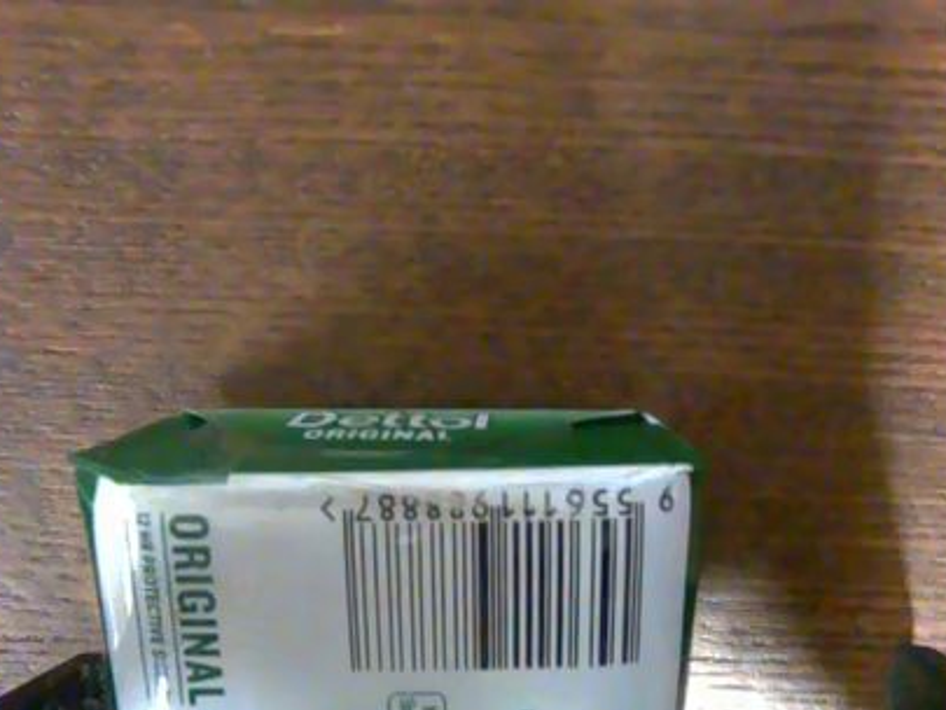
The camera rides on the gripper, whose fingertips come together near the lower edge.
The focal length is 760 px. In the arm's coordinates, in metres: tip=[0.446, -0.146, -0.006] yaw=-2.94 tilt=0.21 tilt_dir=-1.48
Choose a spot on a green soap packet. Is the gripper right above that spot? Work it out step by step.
Green soap packet: at (407, 608)
Going straight down, the gripper lands at: (479, 696)
Error right in the picture: about -0.008 m
Error up in the picture: about 0.023 m
Picture right, in the arm's axes = (cos(yaw), sin(yaw)) = (cos(-2.94), sin(-2.94)) = (-0.980, -0.200)
Picture up, in the arm's axes = (-sin(yaw), cos(yaw)) = (0.200, -0.980)
Move = error right * picture right + error up * picture up = -0.008 * (-0.980, -0.200) + 0.023 * (0.200, -0.980) = (0.012, -0.021) m
Target = tip + move = (0.446, -0.146) + (0.012, -0.021) = (0.458, -0.167) m
Distance to move = sqrt(0.012^2 + (-0.021)^2) = 0.024 m
Lined up (within 0.02 m)? 0.024 >= 0.02, so no
